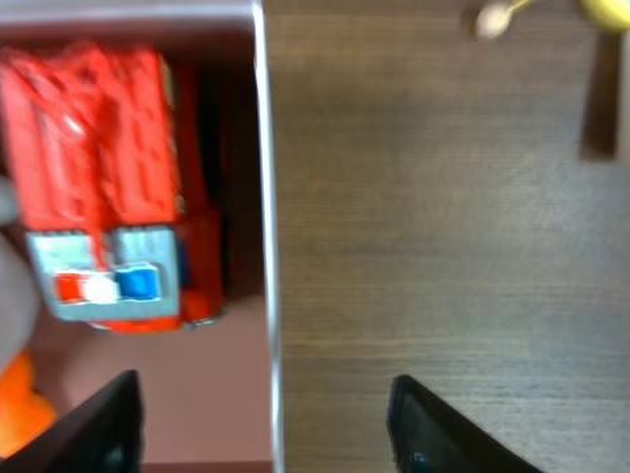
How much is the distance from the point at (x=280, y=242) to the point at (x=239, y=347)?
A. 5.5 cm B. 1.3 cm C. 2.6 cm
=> A
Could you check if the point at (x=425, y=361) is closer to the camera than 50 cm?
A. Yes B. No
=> A
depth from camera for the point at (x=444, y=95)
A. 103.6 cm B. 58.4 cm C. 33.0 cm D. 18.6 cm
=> D
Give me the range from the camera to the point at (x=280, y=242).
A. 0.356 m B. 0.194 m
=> B
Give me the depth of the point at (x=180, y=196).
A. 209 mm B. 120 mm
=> B
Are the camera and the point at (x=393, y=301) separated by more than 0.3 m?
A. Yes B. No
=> B
